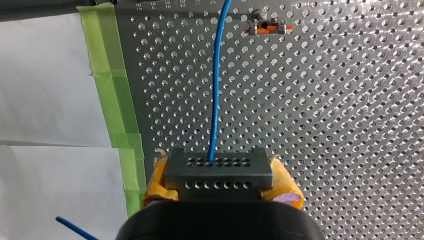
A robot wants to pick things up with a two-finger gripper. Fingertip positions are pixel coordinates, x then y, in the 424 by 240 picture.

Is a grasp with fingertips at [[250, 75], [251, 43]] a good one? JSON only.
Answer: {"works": false, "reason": "misses"}

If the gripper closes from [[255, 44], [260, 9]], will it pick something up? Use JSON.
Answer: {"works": true}

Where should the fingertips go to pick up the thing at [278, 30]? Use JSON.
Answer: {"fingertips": [[265, 43], [267, 8]]}

